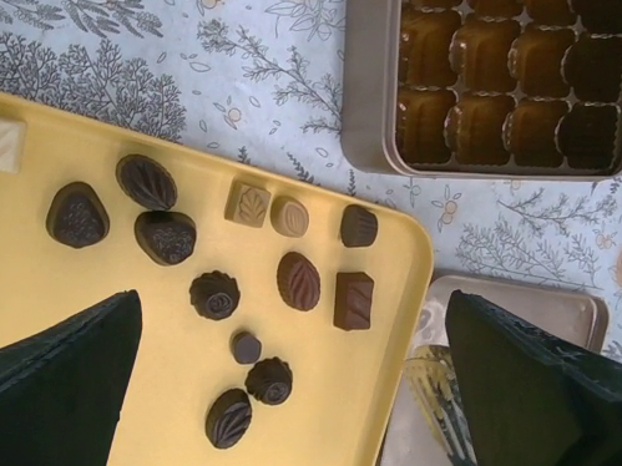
Q: open gripper how much for the chocolate at (75, 223), in cm? Round it.
A: 3
Q: Which lies at the greater depth: the brown compartment box at (497, 18) or the chocolate at (75, 223)?
A: brown compartment box
